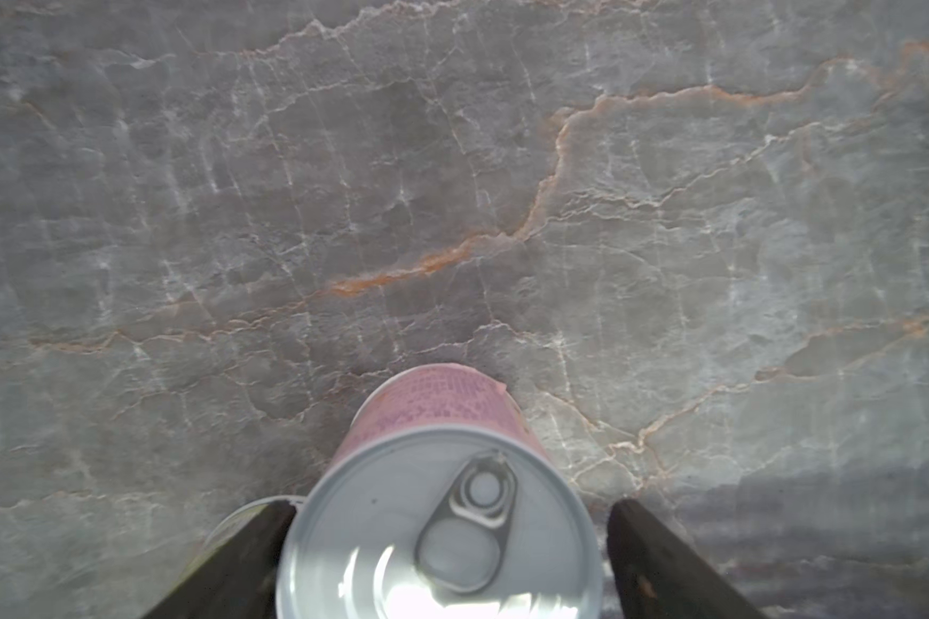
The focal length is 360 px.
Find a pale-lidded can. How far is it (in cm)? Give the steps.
Pixel: (441, 541)
Endpoints: (306, 502), (580, 502)
Span in pixels = 580 − 306 = 274 px
Real span ≈ 6.1 cm
Distance from the camera = focal length × real span ÷ span in pixels = 360 × 6.1 ÷ 274 = 8.0 cm
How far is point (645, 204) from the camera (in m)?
0.138
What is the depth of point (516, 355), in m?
0.141
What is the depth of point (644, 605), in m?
0.078
